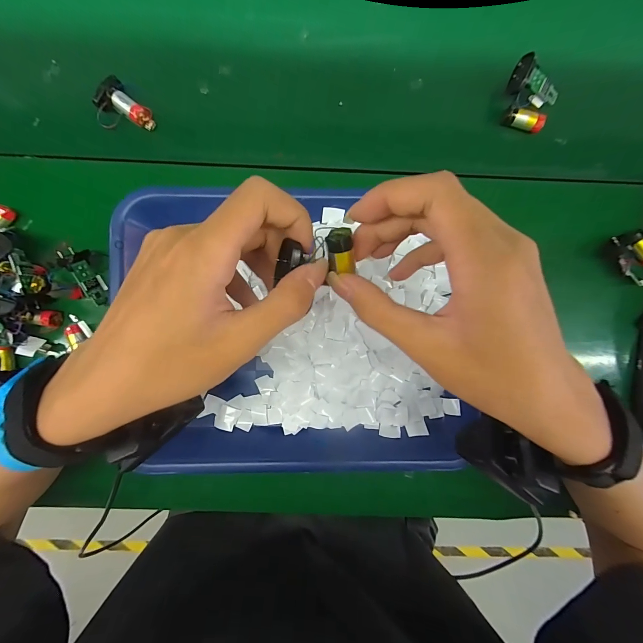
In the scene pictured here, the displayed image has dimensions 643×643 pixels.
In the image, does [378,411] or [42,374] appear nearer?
[42,374]

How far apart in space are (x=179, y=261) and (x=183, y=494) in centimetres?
28.1

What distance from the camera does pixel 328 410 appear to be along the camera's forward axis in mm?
298

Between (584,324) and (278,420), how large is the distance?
0.330 meters

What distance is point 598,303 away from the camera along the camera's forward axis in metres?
0.316

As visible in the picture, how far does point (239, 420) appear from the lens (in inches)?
11.73

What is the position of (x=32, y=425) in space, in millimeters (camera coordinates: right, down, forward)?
(-146, 53, 156)

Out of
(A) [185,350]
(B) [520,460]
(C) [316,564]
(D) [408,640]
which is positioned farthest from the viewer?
(C) [316,564]

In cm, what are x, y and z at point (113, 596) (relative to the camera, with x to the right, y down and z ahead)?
(-14.5, 19.2, 21.4)

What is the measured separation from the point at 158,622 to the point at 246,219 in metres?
0.270

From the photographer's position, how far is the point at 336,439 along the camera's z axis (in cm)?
29.4

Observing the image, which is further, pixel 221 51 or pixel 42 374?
pixel 221 51

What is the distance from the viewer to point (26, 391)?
0.516ft

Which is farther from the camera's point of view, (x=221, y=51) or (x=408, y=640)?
(x=221, y=51)

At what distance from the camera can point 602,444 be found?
163mm

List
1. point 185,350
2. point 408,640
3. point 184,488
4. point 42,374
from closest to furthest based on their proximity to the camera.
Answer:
point 185,350, point 42,374, point 408,640, point 184,488

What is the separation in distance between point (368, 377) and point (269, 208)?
20.0 cm

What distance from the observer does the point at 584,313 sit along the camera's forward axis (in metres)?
0.321

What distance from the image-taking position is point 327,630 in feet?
0.718

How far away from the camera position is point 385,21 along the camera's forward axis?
317mm

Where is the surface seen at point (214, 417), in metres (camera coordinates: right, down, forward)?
(-0.105, 0.093, 0.300)

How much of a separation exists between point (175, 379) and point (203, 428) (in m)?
0.176

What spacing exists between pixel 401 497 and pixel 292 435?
157mm
